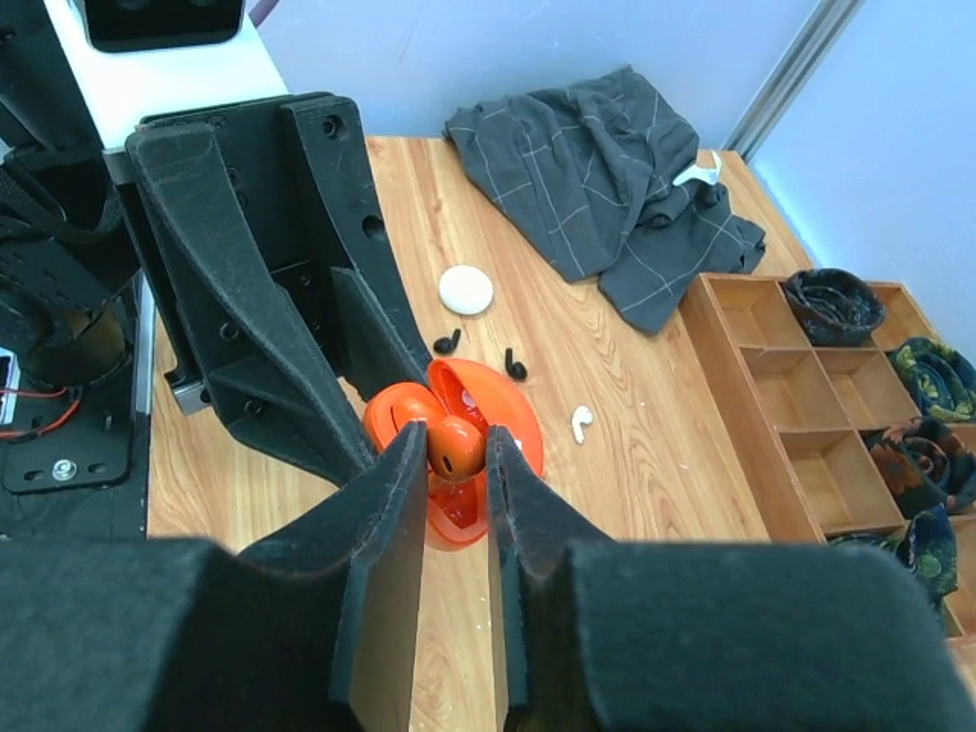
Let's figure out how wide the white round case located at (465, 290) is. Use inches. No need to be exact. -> Probably around 2in.
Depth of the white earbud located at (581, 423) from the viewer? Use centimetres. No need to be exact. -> Around 50cm.
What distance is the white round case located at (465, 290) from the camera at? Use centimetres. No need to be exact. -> Roughly 54cm.
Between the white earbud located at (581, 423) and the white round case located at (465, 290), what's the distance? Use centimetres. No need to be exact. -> Close to 16cm.
